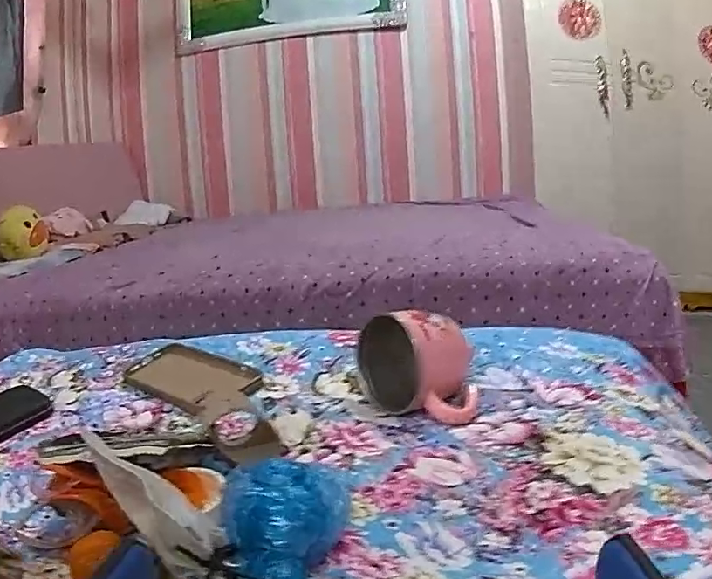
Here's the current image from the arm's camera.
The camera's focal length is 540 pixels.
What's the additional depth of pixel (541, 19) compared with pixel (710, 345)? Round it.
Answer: 1 foot.
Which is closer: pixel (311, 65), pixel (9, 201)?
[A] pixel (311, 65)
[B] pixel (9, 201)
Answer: B
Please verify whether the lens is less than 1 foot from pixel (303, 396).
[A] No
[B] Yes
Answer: A
